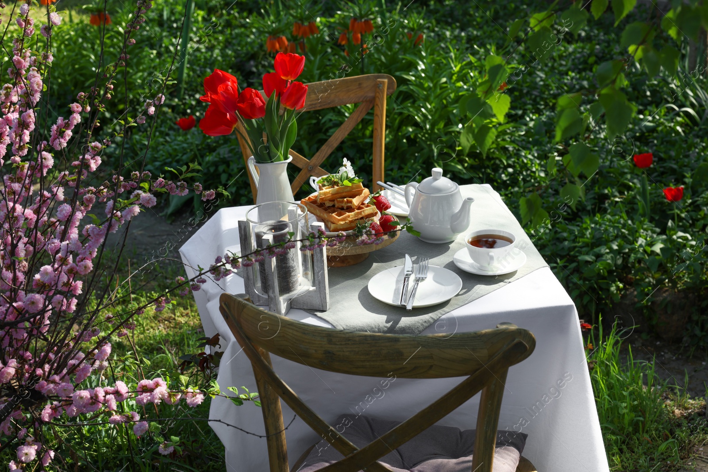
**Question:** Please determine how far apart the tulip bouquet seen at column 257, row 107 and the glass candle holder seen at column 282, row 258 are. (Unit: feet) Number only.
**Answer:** 1.1

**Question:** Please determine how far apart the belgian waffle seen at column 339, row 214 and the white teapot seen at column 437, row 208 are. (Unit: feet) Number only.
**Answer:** 0.8

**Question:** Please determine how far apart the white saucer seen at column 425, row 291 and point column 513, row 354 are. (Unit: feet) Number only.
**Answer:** 1.8

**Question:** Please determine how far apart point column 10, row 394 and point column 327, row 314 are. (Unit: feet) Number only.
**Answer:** 2.1

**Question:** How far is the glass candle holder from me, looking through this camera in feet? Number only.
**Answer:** 6.2

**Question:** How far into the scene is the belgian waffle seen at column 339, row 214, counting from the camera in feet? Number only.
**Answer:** 6.8

